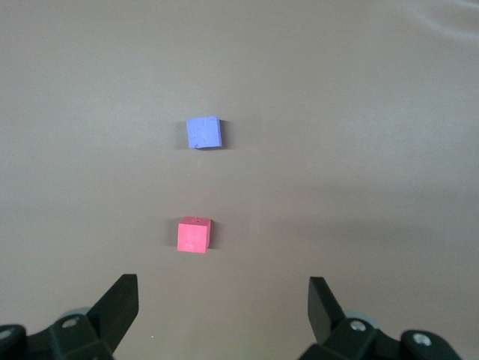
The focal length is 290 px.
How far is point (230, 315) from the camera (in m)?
0.68
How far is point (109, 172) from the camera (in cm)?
64.6
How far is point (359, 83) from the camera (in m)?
0.61
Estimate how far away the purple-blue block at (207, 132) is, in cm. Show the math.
Real size ≈ 6.4 cm
Endpoints: (188, 134), (220, 131)
Size in the image = √((220 - 188)² + (134 - 131)²) = 32 px
Distance = focal length × real size / size in the image = 290 × 6.4 / 32 = 58.0 cm
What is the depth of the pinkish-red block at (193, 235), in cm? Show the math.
Real size ≈ 7.4 cm
Endpoints: (192, 251), (195, 217)
Size in the image = √((195 - 192)² + (251 - 217)²) = 34 px
Distance = focal length × real size / size in the image = 290 × 7.4 / 34 = 63.1 cm
